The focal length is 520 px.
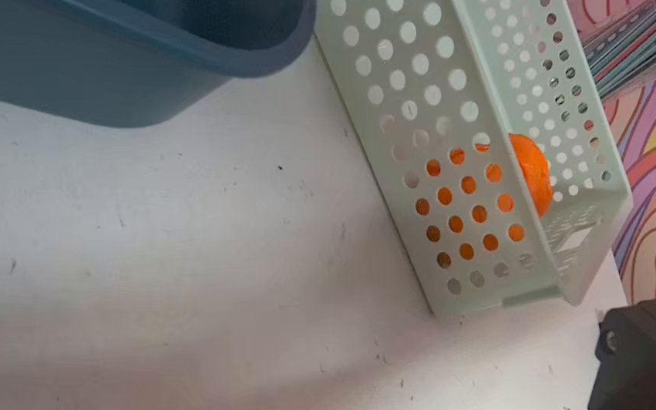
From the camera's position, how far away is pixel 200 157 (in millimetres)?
215

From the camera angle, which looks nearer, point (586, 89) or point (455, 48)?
point (455, 48)

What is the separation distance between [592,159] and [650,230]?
0.984 feet

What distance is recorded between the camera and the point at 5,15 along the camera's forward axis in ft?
0.429

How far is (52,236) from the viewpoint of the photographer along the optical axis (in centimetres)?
16.7

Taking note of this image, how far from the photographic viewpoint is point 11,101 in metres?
0.167

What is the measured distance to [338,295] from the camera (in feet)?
0.789

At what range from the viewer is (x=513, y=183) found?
0.237 metres

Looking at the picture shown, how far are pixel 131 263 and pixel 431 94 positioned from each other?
15.2cm

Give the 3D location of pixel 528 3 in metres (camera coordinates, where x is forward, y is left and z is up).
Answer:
(0.448, -0.174, 0.160)

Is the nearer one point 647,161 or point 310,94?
point 310,94

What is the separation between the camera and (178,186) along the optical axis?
0.665 feet

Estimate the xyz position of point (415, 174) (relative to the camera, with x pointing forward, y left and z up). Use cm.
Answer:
(27.3, -4.7, 1.4)

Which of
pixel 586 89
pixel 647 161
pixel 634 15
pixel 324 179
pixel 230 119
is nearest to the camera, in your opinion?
pixel 230 119

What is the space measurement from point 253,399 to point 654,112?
67.6cm

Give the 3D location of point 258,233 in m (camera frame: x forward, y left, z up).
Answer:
(0.221, 0.026, -0.012)

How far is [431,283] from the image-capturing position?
280 mm

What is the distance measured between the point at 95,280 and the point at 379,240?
0.473 feet

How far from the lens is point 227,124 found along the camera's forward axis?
0.231m

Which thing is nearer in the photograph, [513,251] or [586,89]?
[513,251]

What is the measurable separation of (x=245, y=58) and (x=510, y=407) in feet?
0.880

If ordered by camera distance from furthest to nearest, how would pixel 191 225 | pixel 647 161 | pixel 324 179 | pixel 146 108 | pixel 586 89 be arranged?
1. pixel 647 161
2. pixel 586 89
3. pixel 324 179
4. pixel 191 225
5. pixel 146 108

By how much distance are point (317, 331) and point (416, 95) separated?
119 mm
